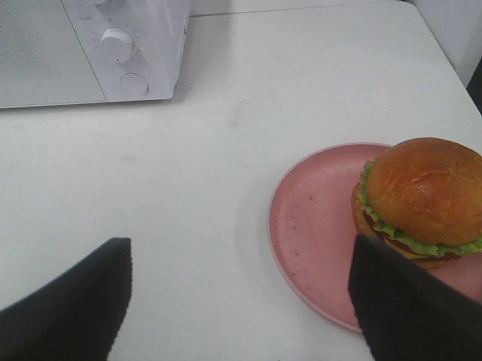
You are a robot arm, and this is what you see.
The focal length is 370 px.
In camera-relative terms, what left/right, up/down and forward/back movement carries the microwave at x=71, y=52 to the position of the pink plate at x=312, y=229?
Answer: 28.4 centimeters to the right, 20.7 centimeters down and 8.0 centimeters back
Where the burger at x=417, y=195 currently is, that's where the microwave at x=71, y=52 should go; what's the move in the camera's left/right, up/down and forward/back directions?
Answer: 35.5 centimeters to the right, 16.5 centimeters down and 16.1 centimeters back
